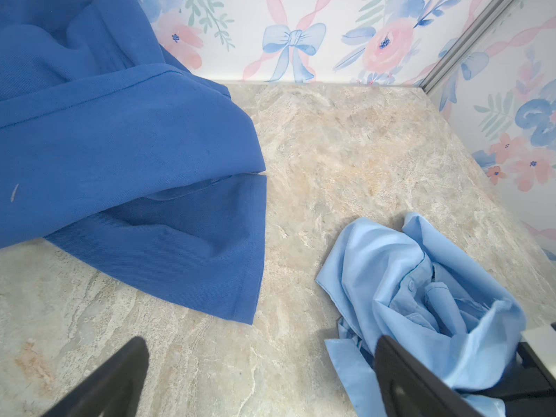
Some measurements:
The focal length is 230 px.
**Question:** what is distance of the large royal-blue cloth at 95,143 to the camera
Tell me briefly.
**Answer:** Estimated at 24.7 cm.

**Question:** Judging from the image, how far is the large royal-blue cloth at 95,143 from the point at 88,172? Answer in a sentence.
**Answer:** That's roughly 3.2 cm.

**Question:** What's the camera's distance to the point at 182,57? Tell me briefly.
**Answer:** About 44.4 cm.

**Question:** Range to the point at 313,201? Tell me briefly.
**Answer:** Looks like 42.3 cm.

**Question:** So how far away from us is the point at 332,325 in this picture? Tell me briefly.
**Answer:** Maybe 33.5 cm.

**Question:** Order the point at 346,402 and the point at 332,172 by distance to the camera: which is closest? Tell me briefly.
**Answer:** The point at 346,402, it seems.

